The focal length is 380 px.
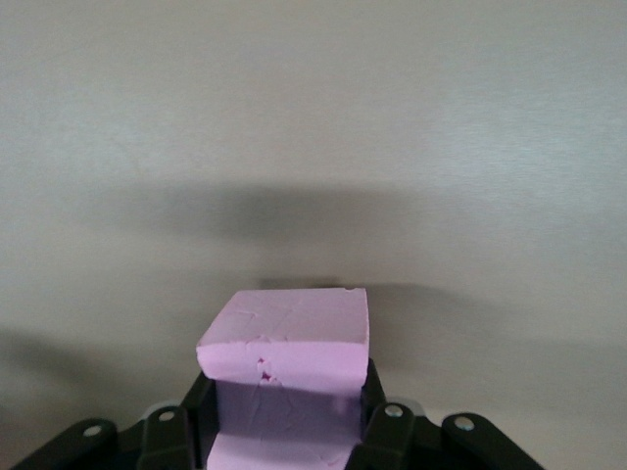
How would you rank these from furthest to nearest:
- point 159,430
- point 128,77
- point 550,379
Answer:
point 128,77 > point 550,379 > point 159,430

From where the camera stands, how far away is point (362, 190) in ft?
0.697

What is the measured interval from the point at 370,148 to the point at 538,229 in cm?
9.7

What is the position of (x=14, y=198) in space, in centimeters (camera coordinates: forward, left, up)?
(26.4, 21.2, 2.7)

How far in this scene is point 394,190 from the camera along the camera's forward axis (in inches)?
8.22

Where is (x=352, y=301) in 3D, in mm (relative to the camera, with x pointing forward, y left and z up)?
(161, -15, -27)

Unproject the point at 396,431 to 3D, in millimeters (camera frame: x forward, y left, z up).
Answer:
(104, -22, -54)

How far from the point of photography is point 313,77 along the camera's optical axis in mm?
210

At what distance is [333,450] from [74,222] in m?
0.226

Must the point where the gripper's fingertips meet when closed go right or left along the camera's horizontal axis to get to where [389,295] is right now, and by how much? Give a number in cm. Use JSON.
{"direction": "right", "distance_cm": 5.3}

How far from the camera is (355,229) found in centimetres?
21.6

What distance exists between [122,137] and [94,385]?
0.178 m

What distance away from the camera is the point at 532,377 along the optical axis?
0.207 metres

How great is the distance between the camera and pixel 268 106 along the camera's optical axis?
21.7 centimetres

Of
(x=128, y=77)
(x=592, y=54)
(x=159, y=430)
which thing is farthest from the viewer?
(x=128, y=77)

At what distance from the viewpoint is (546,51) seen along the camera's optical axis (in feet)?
0.604

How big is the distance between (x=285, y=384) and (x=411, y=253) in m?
0.110

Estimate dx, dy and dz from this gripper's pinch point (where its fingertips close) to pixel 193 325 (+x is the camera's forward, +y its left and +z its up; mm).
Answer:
(84, 69, 1)

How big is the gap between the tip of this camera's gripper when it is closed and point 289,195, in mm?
102

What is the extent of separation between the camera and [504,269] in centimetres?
20.2

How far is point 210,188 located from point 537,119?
18.3cm

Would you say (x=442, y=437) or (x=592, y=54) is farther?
(x=592, y=54)

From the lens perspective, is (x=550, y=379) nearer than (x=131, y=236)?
Yes

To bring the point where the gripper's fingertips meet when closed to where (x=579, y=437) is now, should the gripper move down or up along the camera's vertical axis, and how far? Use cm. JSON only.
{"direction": "down", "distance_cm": 5.0}

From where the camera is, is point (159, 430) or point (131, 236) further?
point (131, 236)

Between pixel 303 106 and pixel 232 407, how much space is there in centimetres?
15.7

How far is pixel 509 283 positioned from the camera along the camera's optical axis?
0.203m
